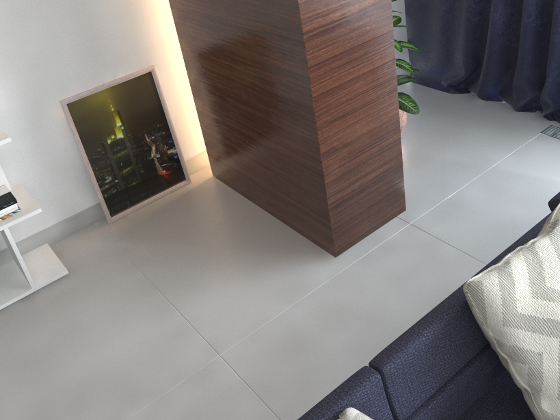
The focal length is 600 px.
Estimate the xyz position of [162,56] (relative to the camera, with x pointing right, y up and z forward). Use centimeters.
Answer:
(-61, 79, 308)

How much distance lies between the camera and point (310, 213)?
2.69 m

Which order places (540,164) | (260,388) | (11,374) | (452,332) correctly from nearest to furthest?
(452,332)
(260,388)
(11,374)
(540,164)

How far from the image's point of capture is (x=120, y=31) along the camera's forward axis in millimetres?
2893

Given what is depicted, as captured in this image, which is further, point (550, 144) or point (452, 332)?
point (550, 144)

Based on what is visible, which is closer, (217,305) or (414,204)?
(217,305)

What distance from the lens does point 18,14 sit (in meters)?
2.59

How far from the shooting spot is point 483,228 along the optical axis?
2692mm

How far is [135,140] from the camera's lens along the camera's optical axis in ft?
10.3

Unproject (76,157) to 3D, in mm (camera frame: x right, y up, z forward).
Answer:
(-1013, 262, 3025)

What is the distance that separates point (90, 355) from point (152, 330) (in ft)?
0.82

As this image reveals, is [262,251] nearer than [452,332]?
No

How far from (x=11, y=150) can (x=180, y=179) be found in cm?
89

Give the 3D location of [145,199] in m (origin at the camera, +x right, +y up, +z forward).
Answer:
(-0.72, 0.06, 3.28)

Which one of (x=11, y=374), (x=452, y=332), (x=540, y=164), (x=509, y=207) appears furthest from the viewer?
(x=540, y=164)

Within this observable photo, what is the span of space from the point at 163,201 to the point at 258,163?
0.69 metres

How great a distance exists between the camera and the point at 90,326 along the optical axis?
261cm

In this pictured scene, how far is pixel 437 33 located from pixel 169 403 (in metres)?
2.71

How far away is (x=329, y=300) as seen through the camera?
2495 millimetres

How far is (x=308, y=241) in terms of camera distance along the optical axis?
2823mm

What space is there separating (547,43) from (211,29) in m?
1.87

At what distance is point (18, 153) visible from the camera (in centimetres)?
284

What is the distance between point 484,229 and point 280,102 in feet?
3.52
